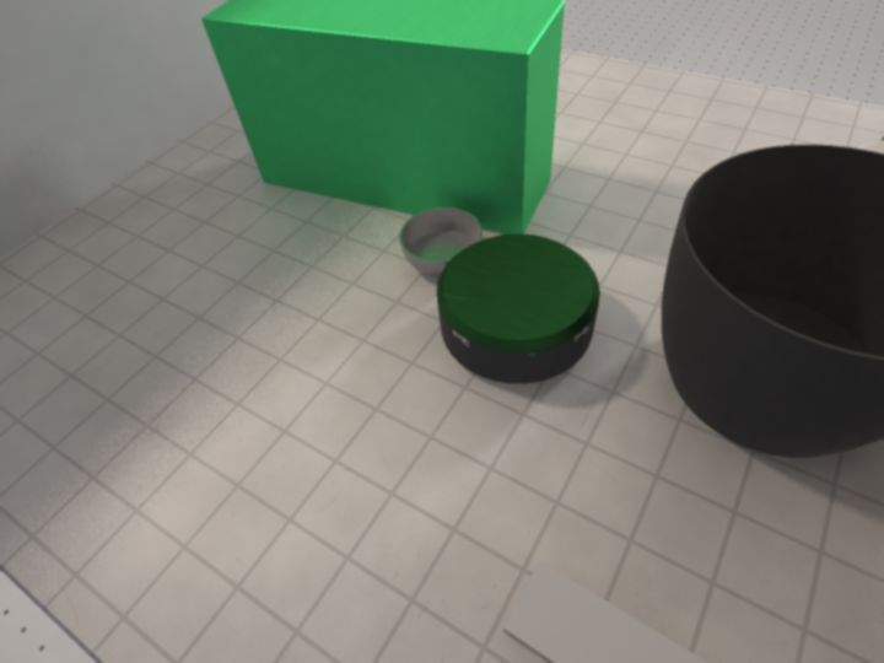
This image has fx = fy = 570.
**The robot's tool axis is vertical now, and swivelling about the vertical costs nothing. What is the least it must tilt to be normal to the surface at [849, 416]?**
86°

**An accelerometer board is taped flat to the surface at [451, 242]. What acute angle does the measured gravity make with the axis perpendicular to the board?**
0°

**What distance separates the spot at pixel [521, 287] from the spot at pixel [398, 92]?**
5 inches

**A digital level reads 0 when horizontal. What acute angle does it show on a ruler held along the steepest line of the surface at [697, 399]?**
74°

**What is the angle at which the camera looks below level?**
50°

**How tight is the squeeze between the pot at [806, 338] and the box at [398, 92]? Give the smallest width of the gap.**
4 inches

